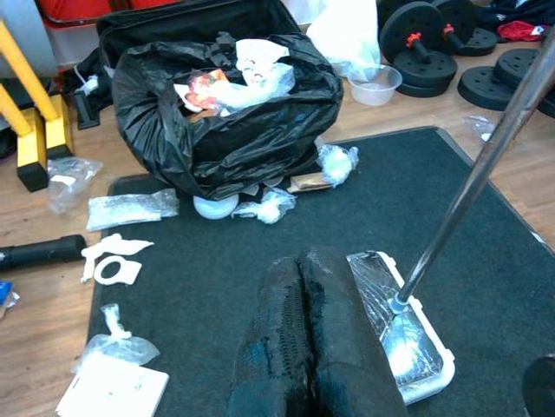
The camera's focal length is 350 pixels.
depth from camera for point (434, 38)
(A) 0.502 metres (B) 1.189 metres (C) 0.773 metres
B
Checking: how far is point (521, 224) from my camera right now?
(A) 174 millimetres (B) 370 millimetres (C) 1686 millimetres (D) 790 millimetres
D
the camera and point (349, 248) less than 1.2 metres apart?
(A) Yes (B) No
A
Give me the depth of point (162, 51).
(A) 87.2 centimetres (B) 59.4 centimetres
A
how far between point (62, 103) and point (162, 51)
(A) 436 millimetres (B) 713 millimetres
A
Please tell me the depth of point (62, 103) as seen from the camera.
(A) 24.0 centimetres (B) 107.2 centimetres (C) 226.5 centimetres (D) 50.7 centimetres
B
